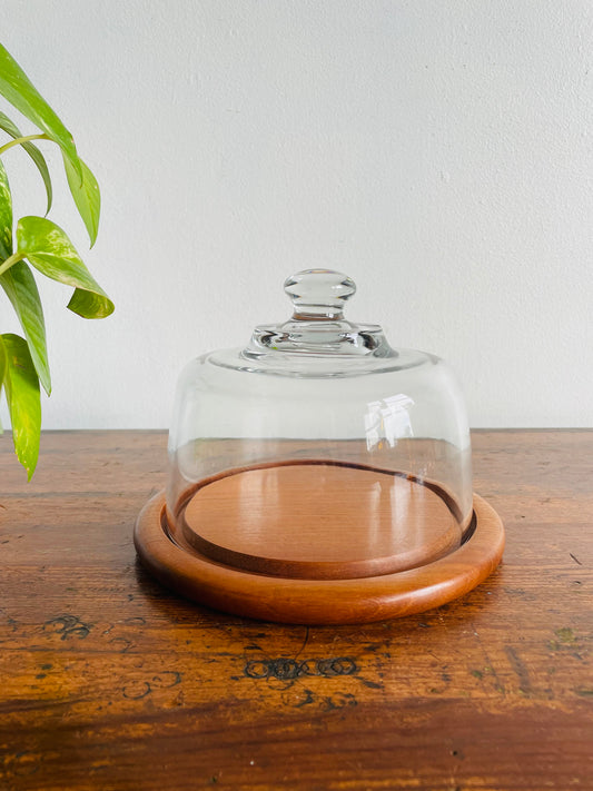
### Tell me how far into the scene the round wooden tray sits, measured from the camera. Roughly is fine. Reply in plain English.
60 cm or so.

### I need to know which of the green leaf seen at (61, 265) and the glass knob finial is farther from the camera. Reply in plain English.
The glass knob finial is further away.

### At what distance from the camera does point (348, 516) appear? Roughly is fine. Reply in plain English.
It's 65 cm away.

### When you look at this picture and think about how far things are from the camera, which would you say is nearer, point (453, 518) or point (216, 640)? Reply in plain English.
It's point (216, 640).

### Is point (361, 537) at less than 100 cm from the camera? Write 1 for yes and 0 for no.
1

